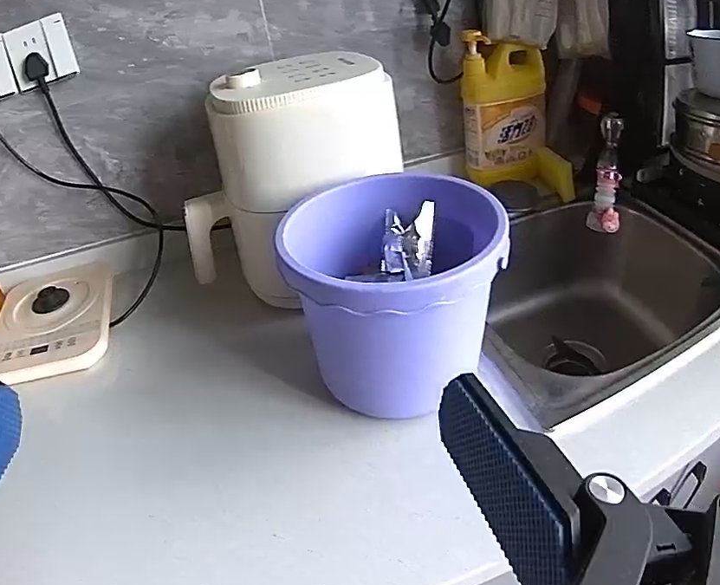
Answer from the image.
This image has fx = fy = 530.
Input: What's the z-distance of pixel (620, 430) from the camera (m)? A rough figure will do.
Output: 0.44
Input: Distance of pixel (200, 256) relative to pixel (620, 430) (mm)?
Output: 508
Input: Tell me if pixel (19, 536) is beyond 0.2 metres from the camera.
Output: yes
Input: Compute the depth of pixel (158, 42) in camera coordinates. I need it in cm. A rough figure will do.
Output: 60
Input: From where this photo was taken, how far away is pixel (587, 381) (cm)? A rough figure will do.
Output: 48
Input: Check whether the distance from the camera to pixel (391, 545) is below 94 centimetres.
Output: yes
